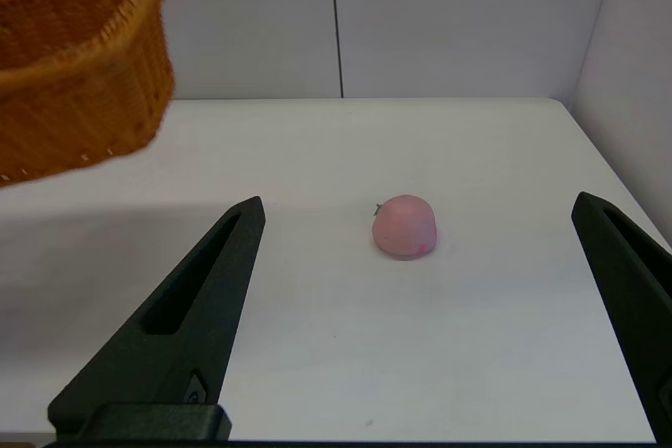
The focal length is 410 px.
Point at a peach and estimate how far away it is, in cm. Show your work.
Pixel: (405, 226)
Endpoints: (372, 233), (436, 222)
Size in pixels = √((436 - 372)² + (233 - 222)²) = 65 px
Real size ≈ 6.3 cm
Distance = focal length × real size / size in pixels = 410 × 6.3 / 65 = 39.7 cm
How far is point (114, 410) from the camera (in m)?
0.059
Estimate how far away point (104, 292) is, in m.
0.378
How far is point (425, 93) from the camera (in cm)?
71.7
